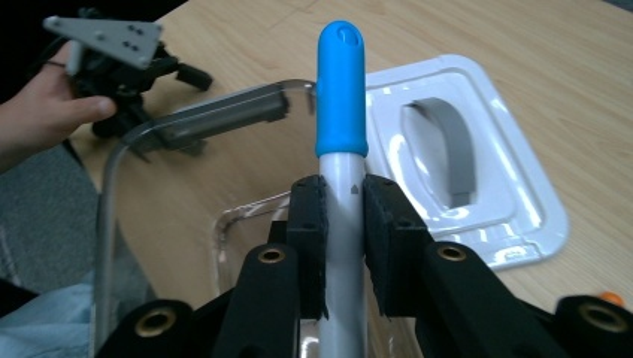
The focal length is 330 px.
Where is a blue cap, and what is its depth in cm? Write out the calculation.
Position in the image: (341, 96)
Edge pixels: (315, 89), (365, 88)
Size in the image = sqrt((365 - 315)^2 + (89 - 88)^2) = 50 px
Physical size ≈ 1.8 cm
Distance = focal length * physical size / size in the image = 330 * 1.8 / 50 = 11.9 cm
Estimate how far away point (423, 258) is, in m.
0.07
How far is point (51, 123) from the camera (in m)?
0.30
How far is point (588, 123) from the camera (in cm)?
32.5
